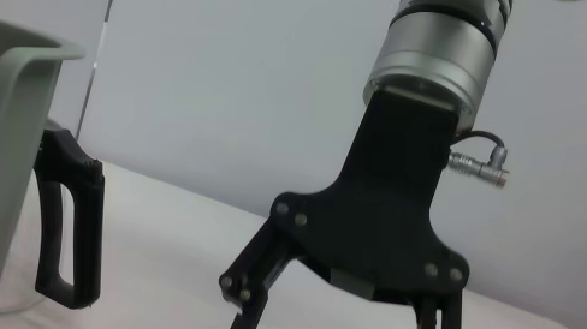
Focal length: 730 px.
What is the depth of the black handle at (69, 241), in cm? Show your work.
Actual size ≈ 10.9 cm
Opposite edges: (69, 131), (69, 307)
Size in the image = 307 - 131 = 176 px
Distance = focal length · actual size / size in the image = 730 · 10.9 / 176 = 45.2 cm
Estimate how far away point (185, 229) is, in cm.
71.2
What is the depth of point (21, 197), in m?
0.29
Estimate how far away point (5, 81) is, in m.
0.23
